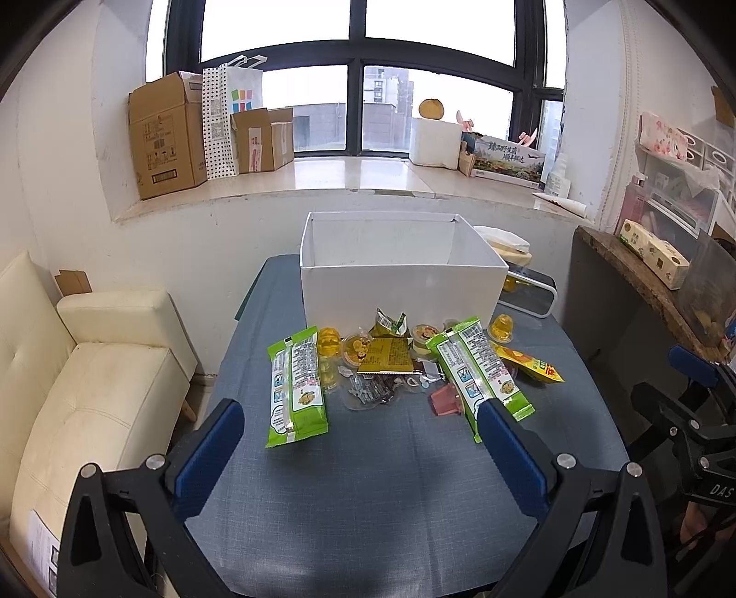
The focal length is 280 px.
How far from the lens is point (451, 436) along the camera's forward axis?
0.962 feet

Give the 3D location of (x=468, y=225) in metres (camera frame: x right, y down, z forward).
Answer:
(0.190, -0.169, 0.469)

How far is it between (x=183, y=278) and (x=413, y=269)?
68.0 cm

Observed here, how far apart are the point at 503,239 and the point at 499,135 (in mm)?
881

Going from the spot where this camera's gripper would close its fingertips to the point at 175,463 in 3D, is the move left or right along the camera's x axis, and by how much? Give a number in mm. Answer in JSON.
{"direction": "left", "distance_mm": 57}

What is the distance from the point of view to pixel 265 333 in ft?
1.351

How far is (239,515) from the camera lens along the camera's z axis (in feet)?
0.691

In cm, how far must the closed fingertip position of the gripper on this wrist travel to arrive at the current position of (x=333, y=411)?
20.4

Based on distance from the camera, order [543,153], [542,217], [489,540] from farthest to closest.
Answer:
[543,153] > [542,217] > [489,540]

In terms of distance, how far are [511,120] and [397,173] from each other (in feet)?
2.341

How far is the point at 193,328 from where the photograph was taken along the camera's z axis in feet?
2.678

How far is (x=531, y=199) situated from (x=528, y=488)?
88.9 cm

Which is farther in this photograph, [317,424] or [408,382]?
[408,382]

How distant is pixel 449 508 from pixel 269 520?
178 mm

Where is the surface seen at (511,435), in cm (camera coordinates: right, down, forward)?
(5.0, 4.0, 8.1)

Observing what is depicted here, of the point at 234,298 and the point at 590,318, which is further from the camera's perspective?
the point at 590,318

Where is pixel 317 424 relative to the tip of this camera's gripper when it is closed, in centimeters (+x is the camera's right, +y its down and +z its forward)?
(-4.5, 7.2, 13.7)

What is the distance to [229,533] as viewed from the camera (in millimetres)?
193

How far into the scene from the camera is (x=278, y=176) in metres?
0.698

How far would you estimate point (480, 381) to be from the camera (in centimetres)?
31.0

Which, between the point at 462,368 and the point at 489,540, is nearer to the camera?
the point at 489,540

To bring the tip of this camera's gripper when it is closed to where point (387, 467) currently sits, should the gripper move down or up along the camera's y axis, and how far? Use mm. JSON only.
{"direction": "down", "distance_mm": 120}

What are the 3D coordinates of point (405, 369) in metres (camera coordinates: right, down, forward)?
(0.050, 0.059, 0.326)

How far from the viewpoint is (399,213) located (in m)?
0.499

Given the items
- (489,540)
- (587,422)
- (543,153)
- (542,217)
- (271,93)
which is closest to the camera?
(489,540)

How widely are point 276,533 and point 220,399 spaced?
18.4 cm

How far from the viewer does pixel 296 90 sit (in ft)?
2.698
